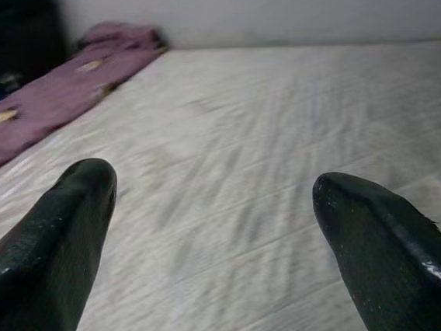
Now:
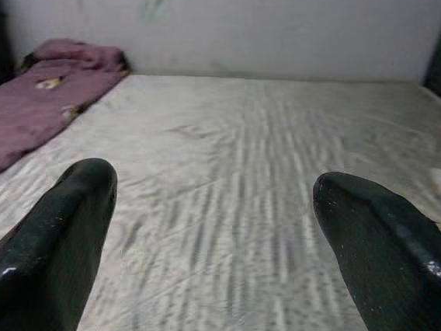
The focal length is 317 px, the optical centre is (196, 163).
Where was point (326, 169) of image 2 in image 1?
[335, 140]
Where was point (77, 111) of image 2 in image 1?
[110, 88]
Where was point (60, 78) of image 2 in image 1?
[103, 58]
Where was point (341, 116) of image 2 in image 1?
[377, 82]
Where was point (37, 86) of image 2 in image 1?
[82, 68]
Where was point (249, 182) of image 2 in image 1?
[246, 154]
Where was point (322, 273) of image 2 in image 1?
[288, 245]
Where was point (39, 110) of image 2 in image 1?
[76, 89]
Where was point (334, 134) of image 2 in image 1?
[360, 102]
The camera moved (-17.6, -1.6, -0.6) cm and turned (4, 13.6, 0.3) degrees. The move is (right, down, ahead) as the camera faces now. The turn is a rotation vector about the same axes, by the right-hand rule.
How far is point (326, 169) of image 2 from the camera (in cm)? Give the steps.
Same point in image 1: (335, 140)
Lens distortion: small
With the camera's turn undone = (335, 140) rotated by (-4, -13.6, -0.3) degrees = (252, 163)
Parallax in x = 252 - 326 = -74 px
Pixels from centre = 252 - 196 = 56 px
Depth = (focal length * move right - pixels from centre * move ahead) / parallax = (317 * (-17.6) - 56 * (-0.6)) / (-74) = (-5579.2 - (-33.6)) / (-74) = -5545.6 / (-74) = 74.9 cm
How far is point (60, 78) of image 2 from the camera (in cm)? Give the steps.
Same point in image 1: (103, 58)
Lens distortion: small
With the camera's turn undone = (103, 58) rotated by (-4, -13.6, -0.3) degrees = (16, 73)
Parallax in x = 16 - 60 = -44 px
Pixels from centre = 16 - 196 = -180 px
Depth = (focal length * move right - pixels from centre * move ahead) / parallax = (317 * (-17.6) - (-180) * (-0.6)) / (-44) = (-5579.2 - 108) / (-44) = -5687.2 / (-44) = 129.3 cm
